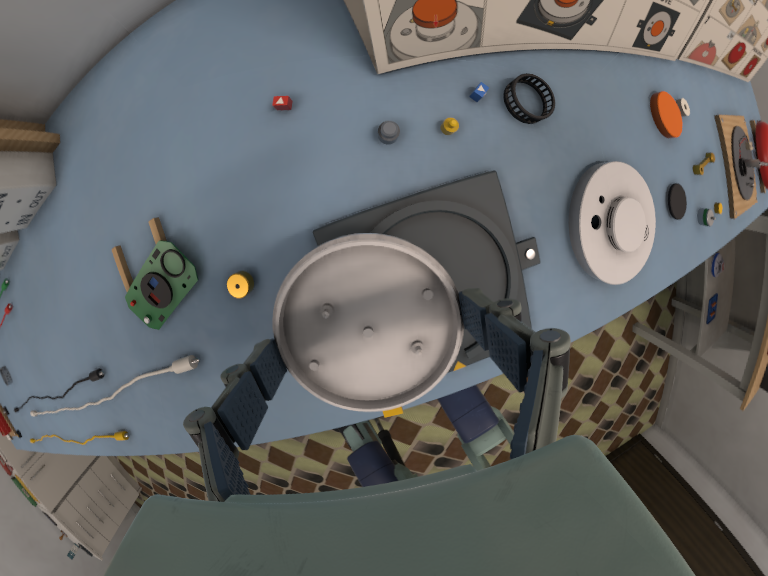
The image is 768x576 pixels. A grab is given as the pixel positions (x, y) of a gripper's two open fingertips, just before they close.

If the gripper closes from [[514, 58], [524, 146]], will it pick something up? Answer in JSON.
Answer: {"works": true}

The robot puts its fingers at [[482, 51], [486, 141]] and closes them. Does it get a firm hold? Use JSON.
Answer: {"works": false, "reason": "misses"}

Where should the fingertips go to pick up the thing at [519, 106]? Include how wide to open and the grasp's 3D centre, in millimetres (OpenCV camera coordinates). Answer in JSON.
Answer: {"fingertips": [[504, 71], [547, 131]], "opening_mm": 63, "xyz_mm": [120, -158, 195]}

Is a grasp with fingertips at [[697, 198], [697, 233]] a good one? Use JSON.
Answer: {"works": false, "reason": "slips"}

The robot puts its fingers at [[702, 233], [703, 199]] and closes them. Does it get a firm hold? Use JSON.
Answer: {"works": true}

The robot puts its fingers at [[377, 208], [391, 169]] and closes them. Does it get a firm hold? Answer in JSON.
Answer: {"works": false, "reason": "misses"}

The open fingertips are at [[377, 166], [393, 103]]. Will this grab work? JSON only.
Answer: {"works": true}

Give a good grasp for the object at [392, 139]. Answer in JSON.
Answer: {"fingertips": [[364, 129], [411, 140]]}

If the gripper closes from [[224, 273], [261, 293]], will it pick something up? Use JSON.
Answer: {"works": true}

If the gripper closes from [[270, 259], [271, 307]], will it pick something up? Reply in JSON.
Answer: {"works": false, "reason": "misses"}

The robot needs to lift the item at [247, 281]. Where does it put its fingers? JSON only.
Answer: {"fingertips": [[230, 261], [255, 304]]}

